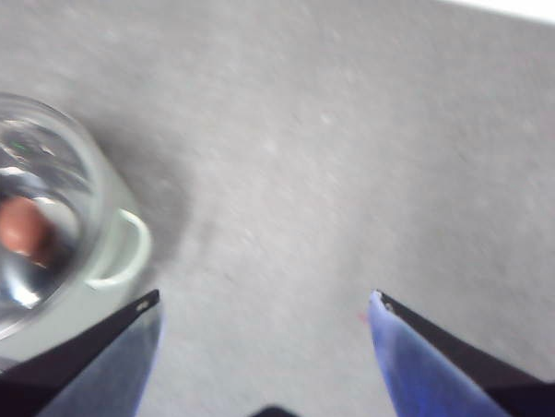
Only counting the approach direction, the egg seen at x=20, y=227 is forward of the fingertip plane by twenty-six centimetres.
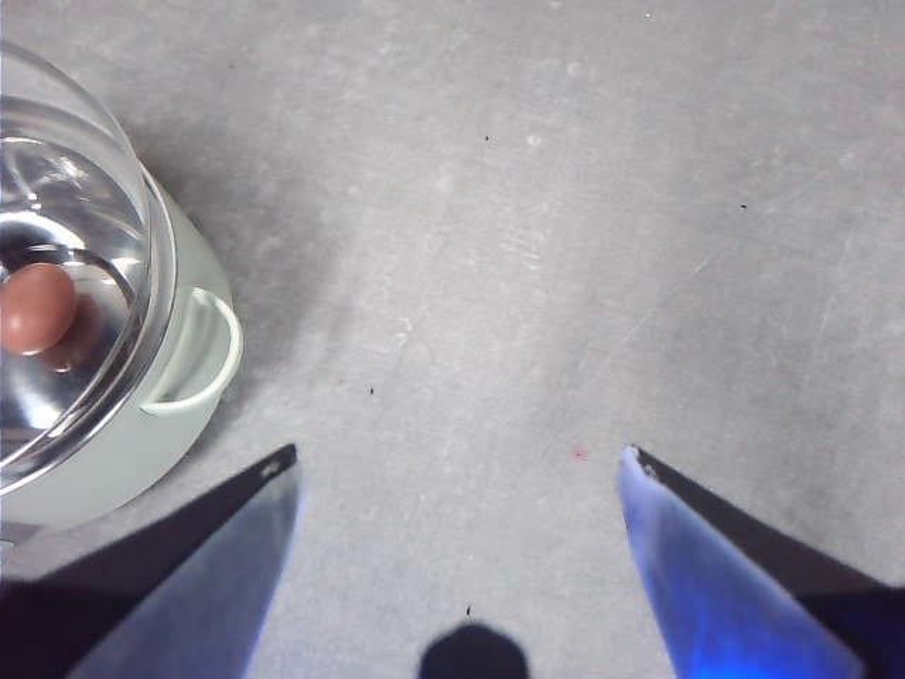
Only counting the approach direction, the little brown egg seen at x=36, y=309 is forward of the fingertip plane by twenty-five centimetres.
